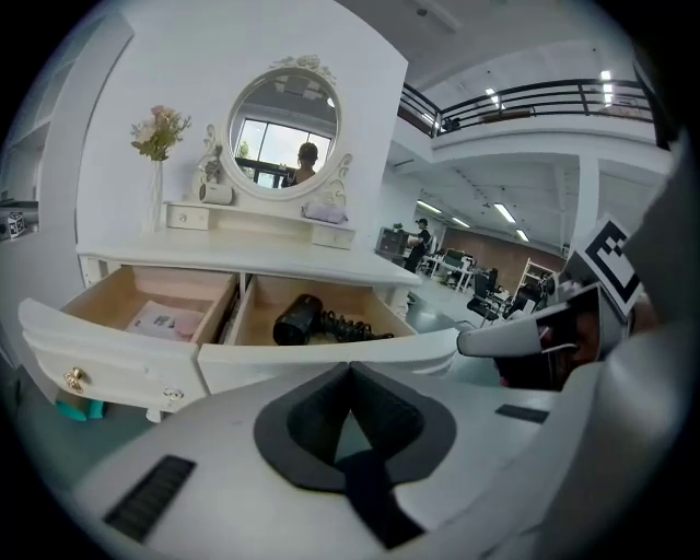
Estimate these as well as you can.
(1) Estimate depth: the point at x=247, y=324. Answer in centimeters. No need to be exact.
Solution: About 26 centimeters.
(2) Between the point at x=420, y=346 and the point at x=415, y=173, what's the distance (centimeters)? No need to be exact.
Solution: About 430 centimeters.
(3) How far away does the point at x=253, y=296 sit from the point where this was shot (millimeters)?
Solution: About 323 millimeters.
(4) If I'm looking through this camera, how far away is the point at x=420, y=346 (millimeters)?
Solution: About 213 millimeters.
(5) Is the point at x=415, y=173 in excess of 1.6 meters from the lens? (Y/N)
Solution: Y.
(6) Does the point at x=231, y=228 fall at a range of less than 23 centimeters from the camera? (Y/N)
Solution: N.
